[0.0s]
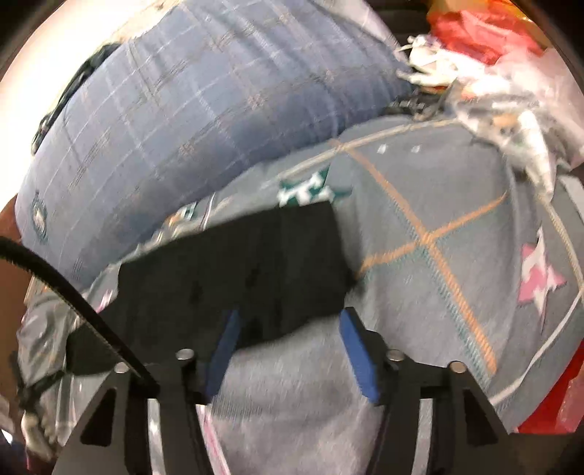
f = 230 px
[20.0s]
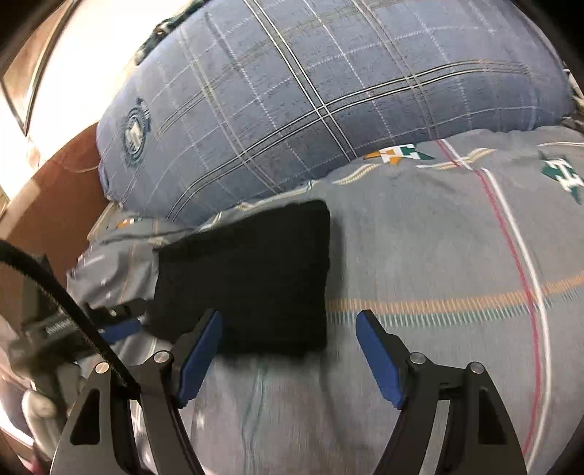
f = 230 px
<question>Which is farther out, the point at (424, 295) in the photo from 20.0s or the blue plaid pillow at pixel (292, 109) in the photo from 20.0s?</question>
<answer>The blue plaid pillow at pixel (292, 109) in the photo from 20.0s.</answer>
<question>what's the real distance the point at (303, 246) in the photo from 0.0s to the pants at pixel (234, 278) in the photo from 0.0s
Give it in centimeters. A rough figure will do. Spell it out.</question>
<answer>Eight centimetres.</answer>
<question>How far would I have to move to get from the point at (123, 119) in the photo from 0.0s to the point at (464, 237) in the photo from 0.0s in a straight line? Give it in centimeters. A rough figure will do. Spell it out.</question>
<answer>Fifty-nine centimetres.</answer>
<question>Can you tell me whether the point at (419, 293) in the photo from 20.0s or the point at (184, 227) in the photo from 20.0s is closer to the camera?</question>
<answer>The point at (419, 293) in the photo from 20.0s.</answer>
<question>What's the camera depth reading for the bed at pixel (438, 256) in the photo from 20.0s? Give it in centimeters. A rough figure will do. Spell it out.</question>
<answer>Sixteen centimetres.</answer>
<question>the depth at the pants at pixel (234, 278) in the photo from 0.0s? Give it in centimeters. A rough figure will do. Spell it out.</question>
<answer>Twenty-three centimetres.</answer>
